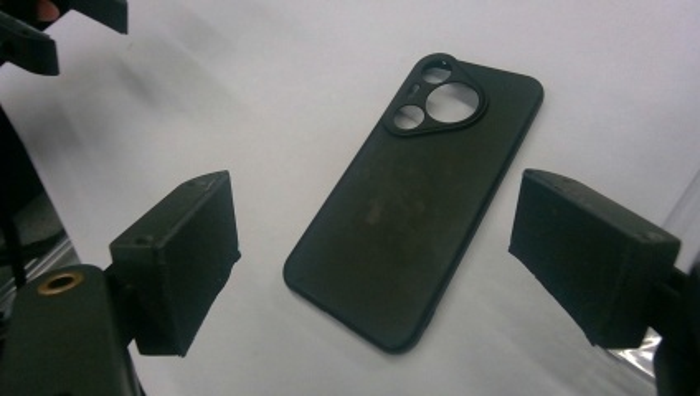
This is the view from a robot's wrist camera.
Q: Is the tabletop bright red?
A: No, it's whitish.
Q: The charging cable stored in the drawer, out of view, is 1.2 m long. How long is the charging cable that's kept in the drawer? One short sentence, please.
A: The charging cable is 1.2 m long.
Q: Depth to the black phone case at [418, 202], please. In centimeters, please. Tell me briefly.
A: About 17.8 cm.
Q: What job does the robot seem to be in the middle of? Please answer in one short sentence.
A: It seems to be getting ready to pick up a black phone case from the table.
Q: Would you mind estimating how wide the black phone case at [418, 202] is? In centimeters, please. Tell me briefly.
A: Somewhere near 7.5 cm.
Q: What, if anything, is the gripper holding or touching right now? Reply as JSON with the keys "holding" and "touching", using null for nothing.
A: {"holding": null, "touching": null}
